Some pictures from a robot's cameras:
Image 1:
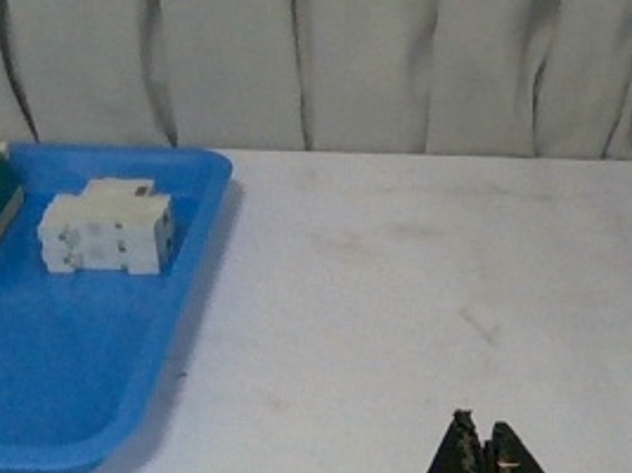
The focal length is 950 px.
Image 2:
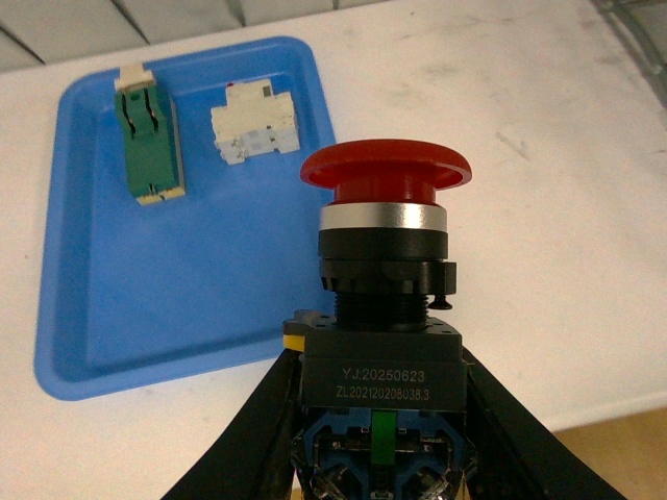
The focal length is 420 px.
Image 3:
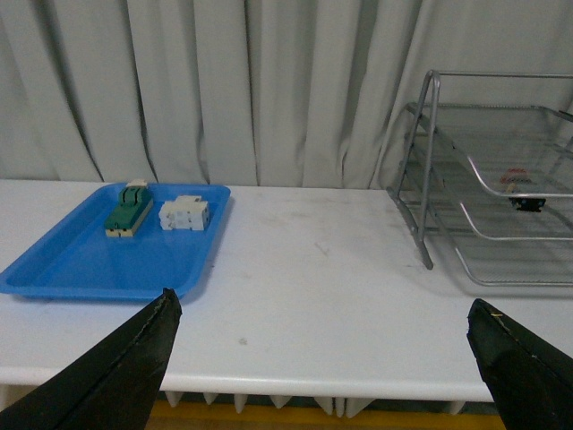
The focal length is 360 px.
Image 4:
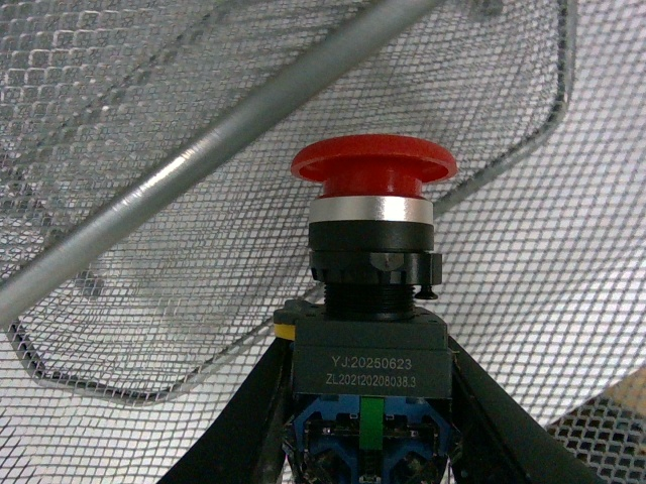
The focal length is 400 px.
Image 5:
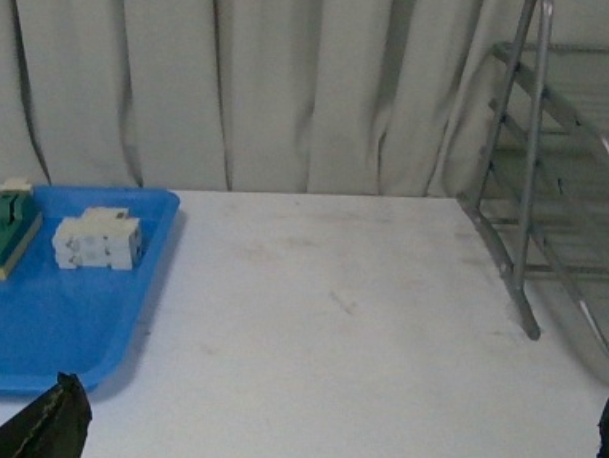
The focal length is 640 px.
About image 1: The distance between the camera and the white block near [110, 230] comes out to 62.5 centimetres.
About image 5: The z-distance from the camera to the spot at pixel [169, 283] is 59.4 centimetres.
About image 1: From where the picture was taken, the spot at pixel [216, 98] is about 71.8 centimetres away.
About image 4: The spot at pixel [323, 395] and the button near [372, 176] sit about 4.5 centimetres from each other.
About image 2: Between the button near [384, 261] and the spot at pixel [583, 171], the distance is 39.1 centimetres.
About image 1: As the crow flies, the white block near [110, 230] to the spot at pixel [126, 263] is 2.5 centimetres.
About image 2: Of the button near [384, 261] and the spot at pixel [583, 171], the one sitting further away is the spot at pixel [583, 171].
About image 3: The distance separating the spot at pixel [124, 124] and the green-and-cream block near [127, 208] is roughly 16.6 centimetres.
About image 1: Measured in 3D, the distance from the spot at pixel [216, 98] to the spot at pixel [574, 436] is 37.9 centimetres.
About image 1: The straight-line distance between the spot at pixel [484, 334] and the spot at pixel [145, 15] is 34.1 centimetres.
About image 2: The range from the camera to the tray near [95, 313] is 35.1 centimetres.
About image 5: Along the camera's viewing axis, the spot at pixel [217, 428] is 44.0 centimetres out.
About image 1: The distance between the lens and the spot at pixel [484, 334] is 55.1 centimetres.
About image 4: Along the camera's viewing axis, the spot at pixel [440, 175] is 8.7 centimetres out.
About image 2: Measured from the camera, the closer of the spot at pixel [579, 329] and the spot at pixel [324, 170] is the spot at pixel [324, 170].
